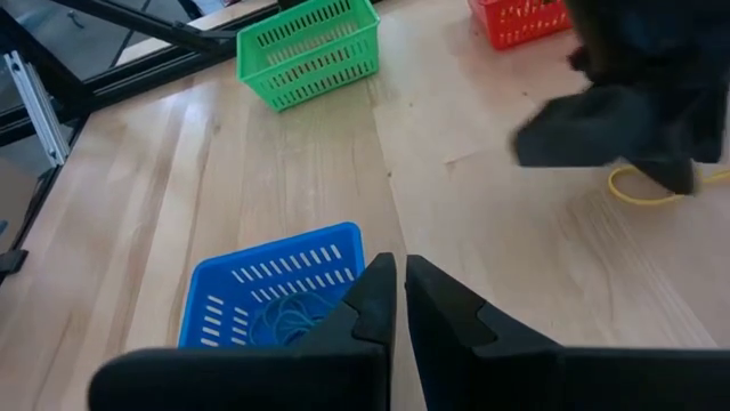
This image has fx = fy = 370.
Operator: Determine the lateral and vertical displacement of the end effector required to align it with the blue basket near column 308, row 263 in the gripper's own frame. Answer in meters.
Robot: left 0.048 m / down 0.063 m
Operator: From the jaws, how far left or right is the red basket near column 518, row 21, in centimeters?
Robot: right 12.7 cm
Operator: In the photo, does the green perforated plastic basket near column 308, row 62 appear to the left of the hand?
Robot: yes
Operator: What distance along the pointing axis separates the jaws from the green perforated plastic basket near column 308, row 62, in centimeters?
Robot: 29.7 cm
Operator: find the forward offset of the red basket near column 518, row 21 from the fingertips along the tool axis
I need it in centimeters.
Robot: 27.7 cm
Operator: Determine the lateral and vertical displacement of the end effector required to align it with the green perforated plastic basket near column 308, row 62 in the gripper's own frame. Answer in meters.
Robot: left 0.068 m / up 0.061 m
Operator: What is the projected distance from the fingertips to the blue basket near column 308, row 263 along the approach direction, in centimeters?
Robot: 11.6 cm
